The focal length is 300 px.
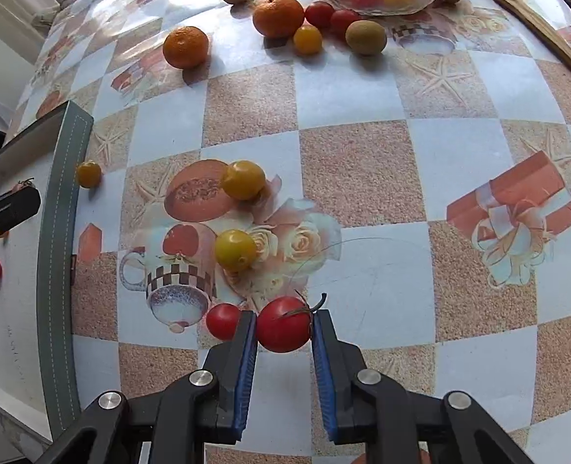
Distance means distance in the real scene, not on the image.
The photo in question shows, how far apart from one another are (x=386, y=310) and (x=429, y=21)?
21.7cm

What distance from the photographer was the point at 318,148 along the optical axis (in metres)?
0.171

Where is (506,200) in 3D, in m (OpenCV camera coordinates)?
(0.125, -0.019, 0.138)

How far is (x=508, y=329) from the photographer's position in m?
0.124

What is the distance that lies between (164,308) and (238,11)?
0.835 ft

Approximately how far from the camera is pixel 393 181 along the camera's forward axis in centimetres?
15.7

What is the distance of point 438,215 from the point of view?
0.147 metres

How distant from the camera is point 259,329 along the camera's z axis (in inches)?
4.36

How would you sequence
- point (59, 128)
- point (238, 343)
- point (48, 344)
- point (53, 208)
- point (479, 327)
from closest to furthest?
point (238, 343)
point (479, 327)
point (48, 344)
point (53, 208)
point (59, 128)

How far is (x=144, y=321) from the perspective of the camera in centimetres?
17.3

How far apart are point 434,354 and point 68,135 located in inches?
12.05

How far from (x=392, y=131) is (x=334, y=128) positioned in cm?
3.5

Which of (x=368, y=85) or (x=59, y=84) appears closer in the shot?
(x=368, y=85)

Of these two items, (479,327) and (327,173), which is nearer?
(479,327)

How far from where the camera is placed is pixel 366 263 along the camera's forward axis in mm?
150

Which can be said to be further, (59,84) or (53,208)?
(59,84)

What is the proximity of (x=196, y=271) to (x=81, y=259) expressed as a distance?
0.111 m

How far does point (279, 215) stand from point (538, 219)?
0.155 metres

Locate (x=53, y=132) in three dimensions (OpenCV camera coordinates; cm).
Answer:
(-23.6, -10.4, 23.0)

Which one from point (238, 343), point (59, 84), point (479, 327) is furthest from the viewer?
point (59, 84)

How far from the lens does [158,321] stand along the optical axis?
0.560 ft

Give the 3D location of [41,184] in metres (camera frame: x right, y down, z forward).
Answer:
(-0.247, -0.051, 0.231)

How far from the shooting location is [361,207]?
0.157 meters
